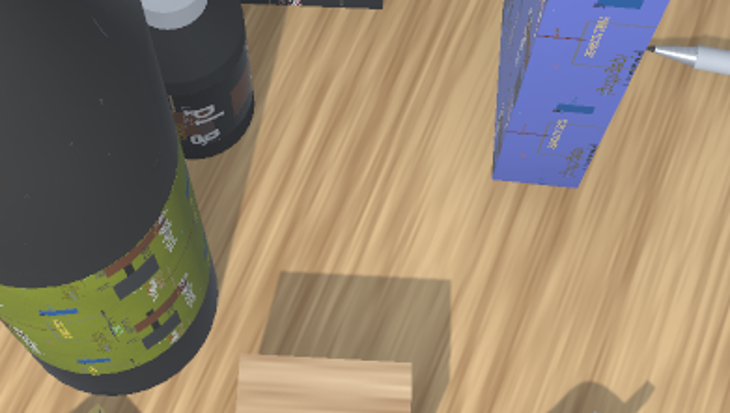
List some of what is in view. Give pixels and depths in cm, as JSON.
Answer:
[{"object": "bottle", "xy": [12, 107], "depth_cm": 29.6}]

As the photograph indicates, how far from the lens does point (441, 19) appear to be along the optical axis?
594mm

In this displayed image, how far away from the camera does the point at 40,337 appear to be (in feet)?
1.452

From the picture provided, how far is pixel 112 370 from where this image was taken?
0.487m

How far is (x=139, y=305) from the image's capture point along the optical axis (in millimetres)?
432

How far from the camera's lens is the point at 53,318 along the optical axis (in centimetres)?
41.4

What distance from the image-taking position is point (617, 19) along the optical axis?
0.425m
